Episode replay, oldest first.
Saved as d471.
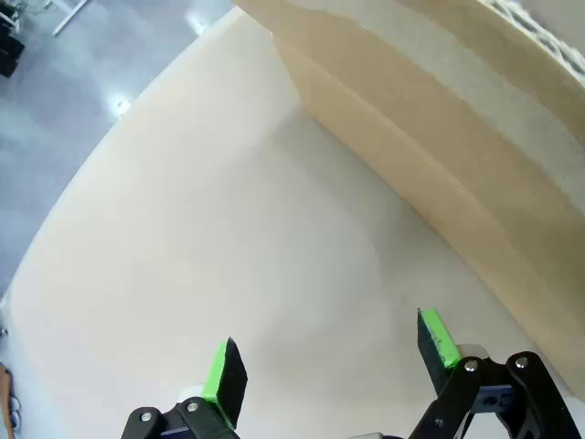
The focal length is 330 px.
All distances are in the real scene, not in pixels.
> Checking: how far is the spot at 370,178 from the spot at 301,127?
2.8 inches
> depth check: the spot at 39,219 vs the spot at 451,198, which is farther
the spot at 39,219
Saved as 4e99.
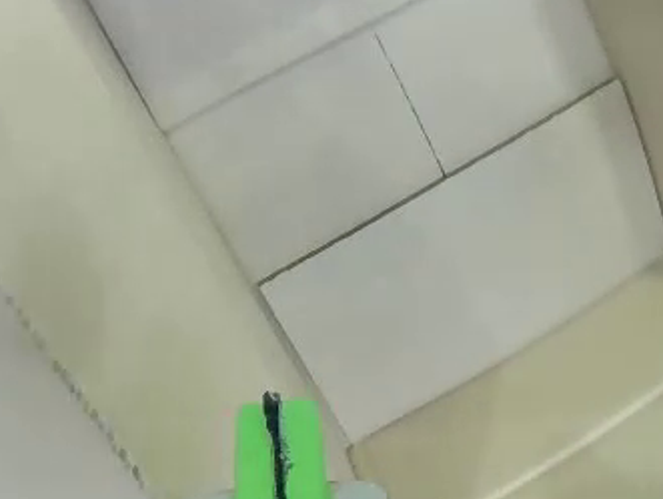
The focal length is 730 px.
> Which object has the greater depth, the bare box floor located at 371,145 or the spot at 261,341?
the bare box floor located at 371,145
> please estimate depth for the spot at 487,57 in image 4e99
15.3 inches
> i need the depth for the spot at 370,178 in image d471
9.7 inches
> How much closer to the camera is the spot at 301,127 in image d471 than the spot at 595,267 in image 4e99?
6.8 inches
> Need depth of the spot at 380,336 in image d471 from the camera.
9.0 inches
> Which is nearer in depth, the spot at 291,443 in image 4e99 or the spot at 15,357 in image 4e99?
the spot at 291,443 in image 4e99
